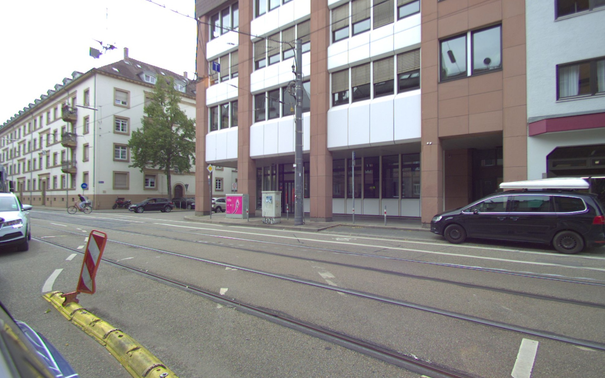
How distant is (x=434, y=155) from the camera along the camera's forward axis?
13.4m

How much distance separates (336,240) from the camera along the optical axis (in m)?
11.1

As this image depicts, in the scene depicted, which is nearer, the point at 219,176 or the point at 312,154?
the point at 312,154

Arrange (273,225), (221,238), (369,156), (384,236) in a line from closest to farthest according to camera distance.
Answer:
1. (221,238)
2. (384,236)
3. (273,225)
4. (369,156)

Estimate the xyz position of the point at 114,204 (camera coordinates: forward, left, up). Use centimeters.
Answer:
(3679, 2165, -173)

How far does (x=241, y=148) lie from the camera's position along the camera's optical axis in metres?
21.0

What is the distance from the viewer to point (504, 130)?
469 inches

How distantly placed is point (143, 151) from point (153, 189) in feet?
27.9

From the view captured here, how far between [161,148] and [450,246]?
1221 inches

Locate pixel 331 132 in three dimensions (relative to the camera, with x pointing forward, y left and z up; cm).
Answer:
(1676, -152, 285)

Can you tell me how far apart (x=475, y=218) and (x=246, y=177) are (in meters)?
13.9

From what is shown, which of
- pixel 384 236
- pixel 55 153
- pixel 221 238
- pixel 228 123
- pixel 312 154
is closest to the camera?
pixel 221 238

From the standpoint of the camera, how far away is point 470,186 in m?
16.6

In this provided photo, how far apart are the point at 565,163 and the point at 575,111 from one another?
4.27 metres

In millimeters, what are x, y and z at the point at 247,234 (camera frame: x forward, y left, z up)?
(13097, 2264, -1808)

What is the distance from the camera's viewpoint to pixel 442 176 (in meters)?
13.7

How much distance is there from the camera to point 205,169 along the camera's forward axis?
2361 centimetres

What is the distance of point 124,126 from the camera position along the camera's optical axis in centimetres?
3833

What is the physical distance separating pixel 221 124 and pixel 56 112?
36.9 meters

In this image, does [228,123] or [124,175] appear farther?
[124,175]

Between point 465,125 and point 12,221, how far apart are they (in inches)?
594

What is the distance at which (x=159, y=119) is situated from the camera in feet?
117

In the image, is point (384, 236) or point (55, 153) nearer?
point (384, 236)
